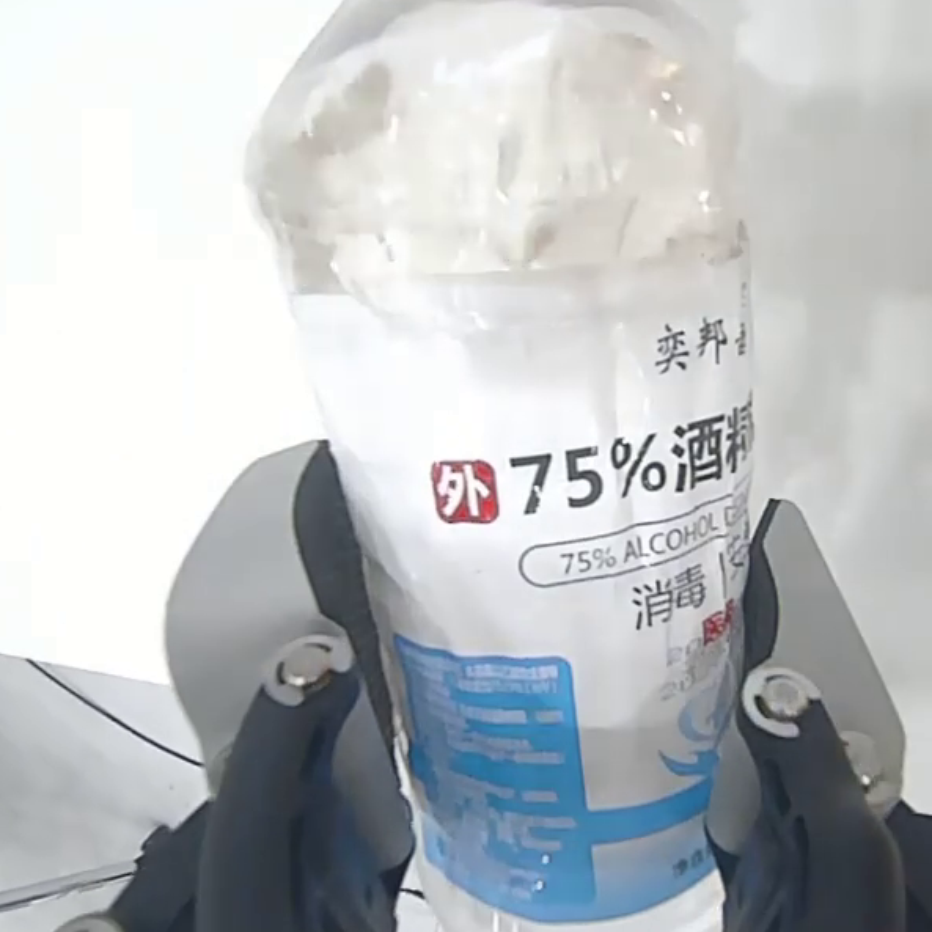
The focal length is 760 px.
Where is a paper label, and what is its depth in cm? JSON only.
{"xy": [546, 478], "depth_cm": 8.9}
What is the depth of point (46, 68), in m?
0.188
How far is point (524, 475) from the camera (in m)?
0.088
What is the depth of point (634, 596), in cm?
9.7
